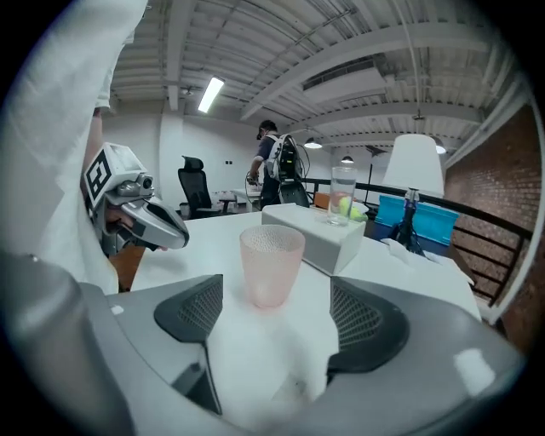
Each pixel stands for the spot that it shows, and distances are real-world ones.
Operator: Estimate the distance that separates pixel (179, 193) and pixel (375, 121). Tell me briefly.
Robot: 19.4 feet
Operator: Estimate the distance that separates pixel (314, 180) and pixel (216, 200). Tell me briefly.
Robot: 8.6 feet
Operator: Estimate the distance that separates pixel (295, 224) and pixel (226, 245). Tell me briefly.
Robot: 0.6 feet
Operator: If I'm looking through this camera, how far away is pixel (375, 121)? Tell me briefly.
Robot: 8.9 feet, roughly.
Operator: Order pixel (314, 180) and pixel (295, 224) by distance to the camera: which is closest? Answer in a sentence.
Robot: Pretty sure it's pixel (295, 224).
Operator: For pixel (251, 150) and pixel (179, 193), whose distance to the camera is larger? Tell me briefly.
Robot: Pixel (251, 150).
Operator: Pixel (226, 245) or pixel (216, 200): which one is farther away from the camera? Answer in a sentence.
Robot: That would be pixel (216, 200).
